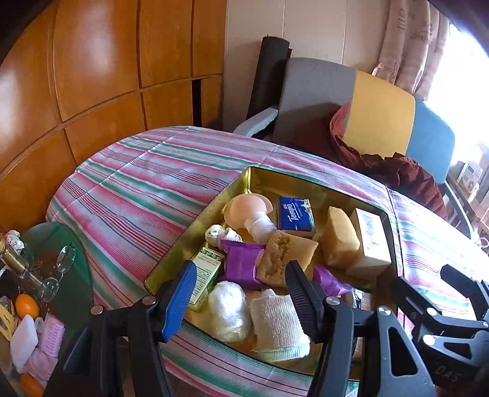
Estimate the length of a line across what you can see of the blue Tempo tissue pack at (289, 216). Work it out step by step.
Actual span ≈ 5.6 cm
Opposite edges: (276, 216), (313, 217)
Span in pixels = sqrt((313 - 276)^2 + (217 - 216)^2) = 37 px
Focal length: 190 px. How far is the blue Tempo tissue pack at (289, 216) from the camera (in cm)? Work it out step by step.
Depth = focal length * actual span / span in pixels = 190 * 5.6 / 37 = 28.8 cm
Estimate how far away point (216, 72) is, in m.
1.017
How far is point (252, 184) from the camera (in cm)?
35.8
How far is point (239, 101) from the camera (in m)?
1.210
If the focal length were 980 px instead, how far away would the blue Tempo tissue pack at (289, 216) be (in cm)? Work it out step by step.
Depth = focal length * actual span / span in pixels = 980 * 5.6 / 37 = 148.3 cm
